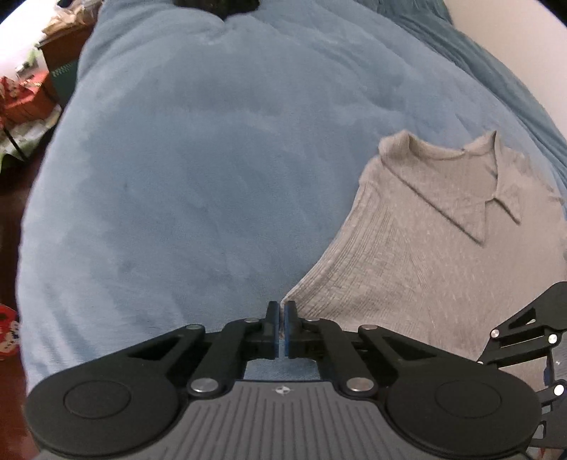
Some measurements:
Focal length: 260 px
Locate the blue bed and estimate the distance from the camera (cm). <213, 159>, 24.9 cm
Tell me: the spot at <220, 290> or the grey shirt near <425, 255>, which is nearer the camera? The spot at <220, 290> and the grey shirt near <425, 255> differ in depth, and the closer of them is the spot at <220, 290>.
From this vantage point, how far off is the spot at <397, 110>? The picture puts the spot at <397, 110> at a depth of 34.2 cm.
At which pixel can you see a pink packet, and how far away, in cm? This photo doesn't show any pink packet.
